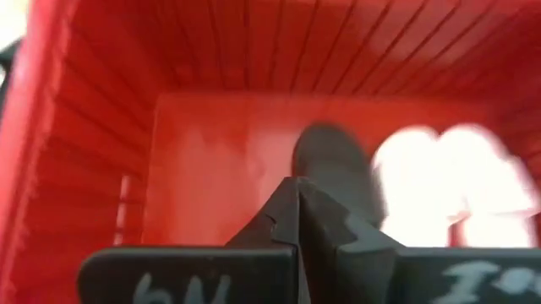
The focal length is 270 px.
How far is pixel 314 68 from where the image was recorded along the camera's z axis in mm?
347

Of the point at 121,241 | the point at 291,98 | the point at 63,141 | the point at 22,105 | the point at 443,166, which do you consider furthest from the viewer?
the point at 291,98

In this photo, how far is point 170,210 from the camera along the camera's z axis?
360 millimetres

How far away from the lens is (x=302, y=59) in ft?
1.072

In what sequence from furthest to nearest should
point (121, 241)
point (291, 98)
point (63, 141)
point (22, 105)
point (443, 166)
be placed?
1. point (291, 98)
2. point (443, 166)
3. point (121, 241)
4. point (63, 141)
5. point (22, 105)

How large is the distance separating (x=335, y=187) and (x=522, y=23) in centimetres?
25.1

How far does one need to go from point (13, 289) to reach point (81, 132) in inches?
4.75

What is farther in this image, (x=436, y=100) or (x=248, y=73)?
(x=436, y=100)

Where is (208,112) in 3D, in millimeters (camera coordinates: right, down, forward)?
(-88, -56, 399)

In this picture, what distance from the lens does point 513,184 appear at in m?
0.333

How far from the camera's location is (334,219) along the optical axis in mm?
73

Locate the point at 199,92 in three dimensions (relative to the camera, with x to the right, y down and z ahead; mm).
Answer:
(-102, -85, 398)

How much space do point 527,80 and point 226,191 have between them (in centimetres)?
42.7

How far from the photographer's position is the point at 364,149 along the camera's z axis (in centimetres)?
40.6

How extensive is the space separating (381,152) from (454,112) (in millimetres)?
164

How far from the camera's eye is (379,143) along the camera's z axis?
410 millimetres

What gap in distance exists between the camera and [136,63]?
1.022ft

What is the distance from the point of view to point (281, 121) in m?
0.406

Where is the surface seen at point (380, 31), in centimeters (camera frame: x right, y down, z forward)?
(11.4, -12.3, 28.1)

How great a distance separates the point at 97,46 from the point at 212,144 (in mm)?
181

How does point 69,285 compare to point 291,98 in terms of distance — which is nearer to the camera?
point 69,285

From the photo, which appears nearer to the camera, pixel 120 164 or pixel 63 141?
pixel 63 141
